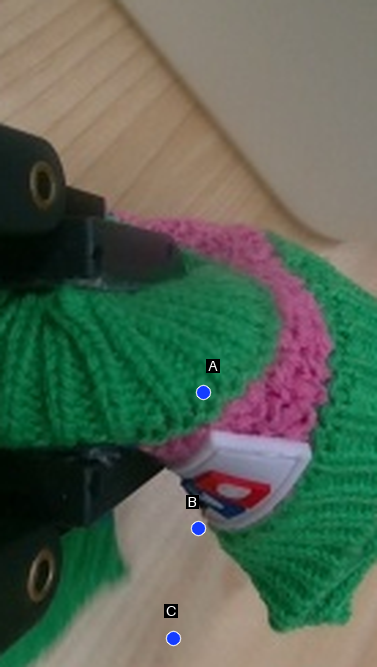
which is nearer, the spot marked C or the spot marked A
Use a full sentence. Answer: Between the spot marked C and the spot marked A, the one more in the foreground is the spot marked A.
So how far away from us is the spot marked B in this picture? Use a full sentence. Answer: In this image, the depth of the spot marked B is roughly 6.8 inches.
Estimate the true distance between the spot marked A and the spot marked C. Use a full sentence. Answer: The spot marked A and the spot marked C are 4.5 inches apart.
